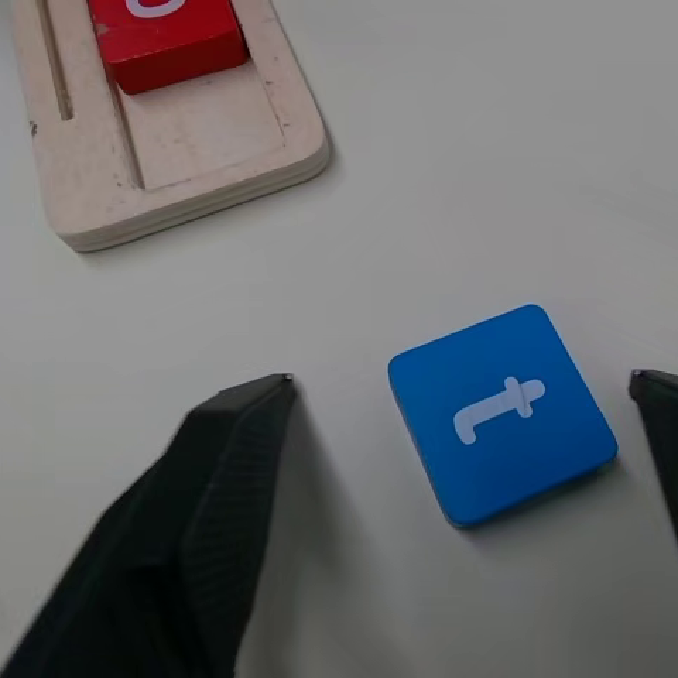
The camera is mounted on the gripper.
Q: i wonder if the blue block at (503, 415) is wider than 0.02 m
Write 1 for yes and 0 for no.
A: 1
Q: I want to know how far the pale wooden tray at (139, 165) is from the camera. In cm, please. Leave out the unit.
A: 12.2
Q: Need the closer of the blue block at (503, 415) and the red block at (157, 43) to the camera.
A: blue block
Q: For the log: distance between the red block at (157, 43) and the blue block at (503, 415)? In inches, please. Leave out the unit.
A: 4.3
